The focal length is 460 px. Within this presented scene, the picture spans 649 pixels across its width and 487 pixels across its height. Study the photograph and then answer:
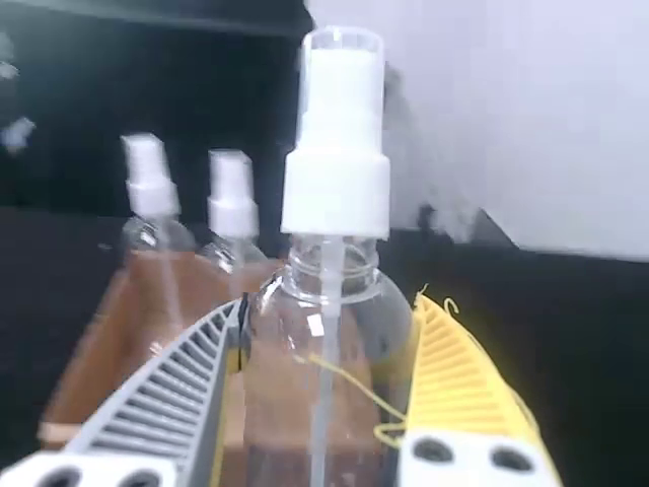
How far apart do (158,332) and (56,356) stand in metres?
0.069

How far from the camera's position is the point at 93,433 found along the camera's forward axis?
0.079 metres

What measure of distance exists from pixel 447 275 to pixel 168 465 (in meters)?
0.454

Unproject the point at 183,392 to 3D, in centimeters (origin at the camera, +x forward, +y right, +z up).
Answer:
(9.2, -2.6, -3.1)

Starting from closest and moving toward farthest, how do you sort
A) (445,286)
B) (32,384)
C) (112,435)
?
1. (112,435)
2. (32,384)
3. (445,286)

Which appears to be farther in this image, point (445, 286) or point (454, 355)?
point (445, 286)

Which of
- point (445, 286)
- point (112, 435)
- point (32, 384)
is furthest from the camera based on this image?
point (445, 286)

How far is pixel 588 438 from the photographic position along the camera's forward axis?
31.7 centimetres

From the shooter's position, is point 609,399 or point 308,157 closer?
point 308,157

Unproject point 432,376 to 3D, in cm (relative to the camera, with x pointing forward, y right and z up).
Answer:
(9.7, 2.5, -2.9)

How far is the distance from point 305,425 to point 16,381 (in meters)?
0.275

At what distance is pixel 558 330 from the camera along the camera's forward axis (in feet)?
1.418

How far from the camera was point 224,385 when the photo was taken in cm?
10.2

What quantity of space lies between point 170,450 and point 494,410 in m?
0.058

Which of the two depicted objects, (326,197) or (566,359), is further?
(566,359)

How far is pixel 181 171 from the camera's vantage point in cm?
59.4

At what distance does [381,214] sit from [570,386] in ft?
1.134

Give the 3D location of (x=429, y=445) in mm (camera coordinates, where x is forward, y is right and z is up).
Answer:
(77, 19, -35)

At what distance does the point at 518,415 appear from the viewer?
0.276 feet

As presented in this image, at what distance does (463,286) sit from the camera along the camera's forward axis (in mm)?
480

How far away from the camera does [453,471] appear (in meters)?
0.071

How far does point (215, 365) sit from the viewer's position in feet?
0.327

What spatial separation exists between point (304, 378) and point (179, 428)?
31 millimetres
